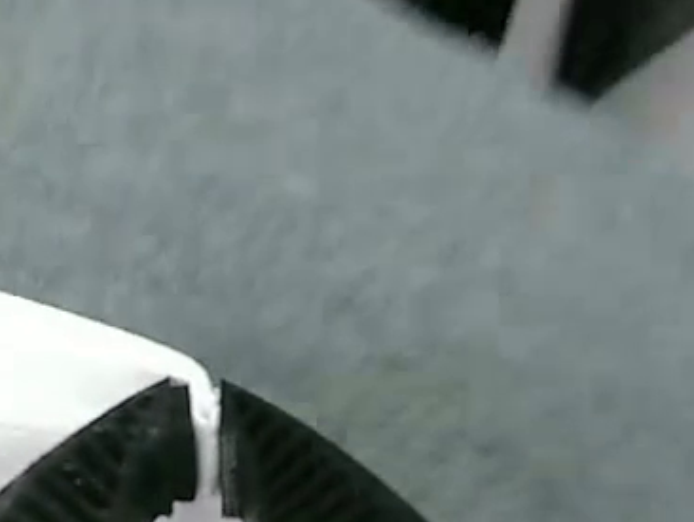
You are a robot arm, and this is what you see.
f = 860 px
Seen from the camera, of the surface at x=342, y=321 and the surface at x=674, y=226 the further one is the surface at x=674, y=226.
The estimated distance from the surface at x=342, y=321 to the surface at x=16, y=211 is 0.143 metres.
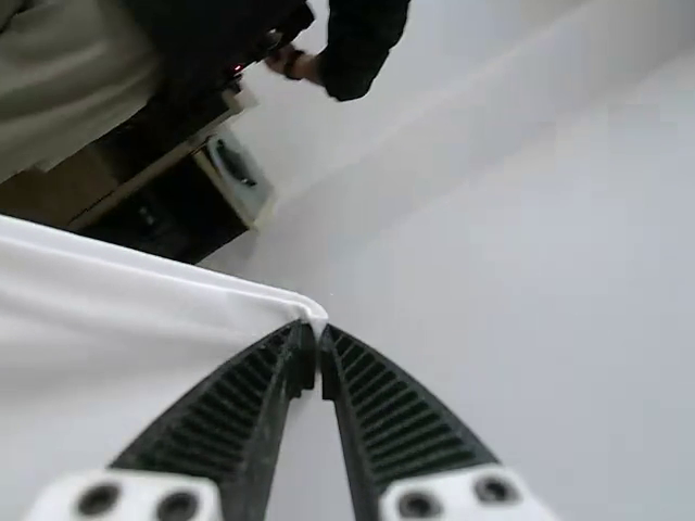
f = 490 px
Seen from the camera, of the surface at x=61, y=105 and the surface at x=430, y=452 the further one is the surface at x=61, y=105.
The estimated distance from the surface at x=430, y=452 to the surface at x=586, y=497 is 0.589 metres.
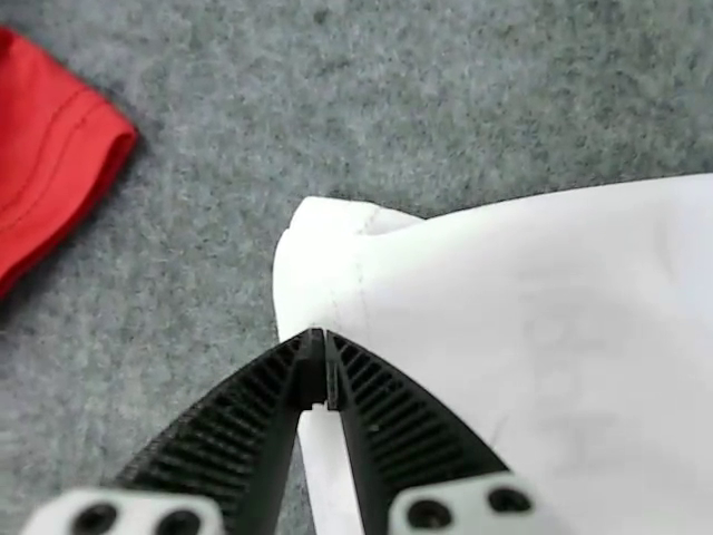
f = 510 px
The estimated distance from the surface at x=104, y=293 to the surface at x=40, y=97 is 0.053 metres.
